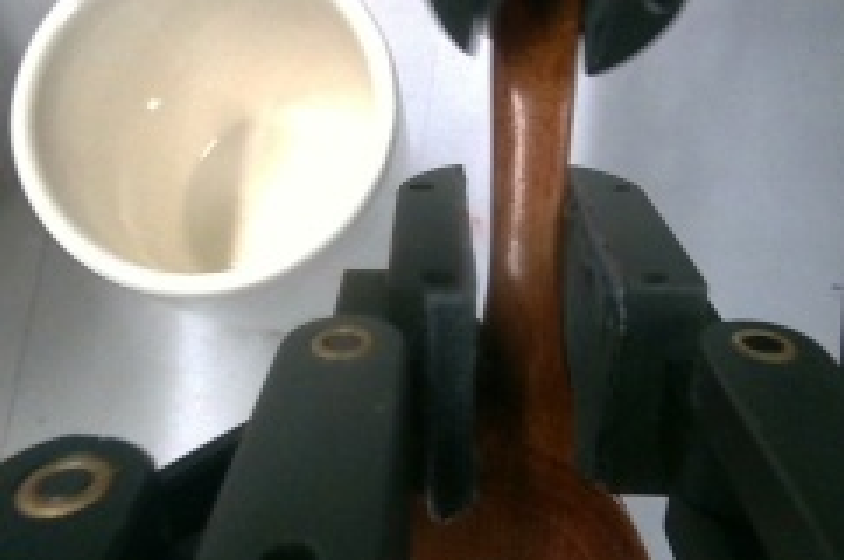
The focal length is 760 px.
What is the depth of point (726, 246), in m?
0.19
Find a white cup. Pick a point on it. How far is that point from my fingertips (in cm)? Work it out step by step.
Where the fingertips would meet: at (492, 272), depth ≈ 10.8 cm
White cup: at (204, 106), depth ≈ 17.2 cm
Forward = object depth − fingertip depth = 17.2 − 10.8 = 6.4 cm
Right of the fingertips ≈ -6.2 cm
Down from the fingertips ≈ -4.0 cm
Straight-line distance = √(forward² + right² + down²) = √(6.4² + (-6.2)² + (-4.0)²) = 9.8 cm
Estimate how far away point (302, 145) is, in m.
0.19
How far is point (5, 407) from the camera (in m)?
0.18
